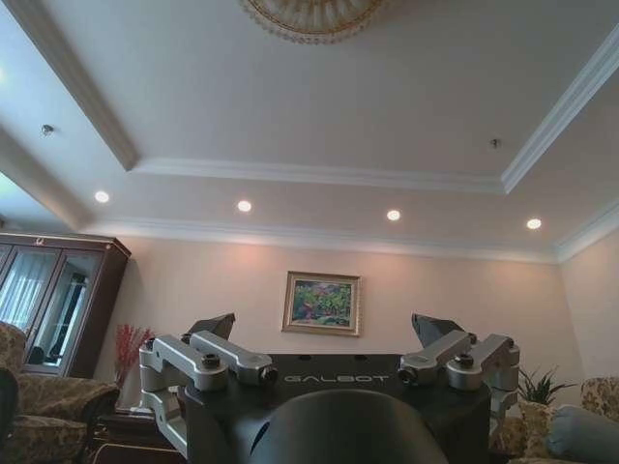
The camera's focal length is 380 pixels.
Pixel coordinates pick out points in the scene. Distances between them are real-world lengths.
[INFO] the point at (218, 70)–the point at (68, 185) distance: 2.31 metres.
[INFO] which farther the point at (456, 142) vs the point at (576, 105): The point at (456, 142).
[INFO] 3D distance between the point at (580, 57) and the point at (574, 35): 0.19 metres.
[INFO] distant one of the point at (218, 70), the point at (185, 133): The point at (185, 133).
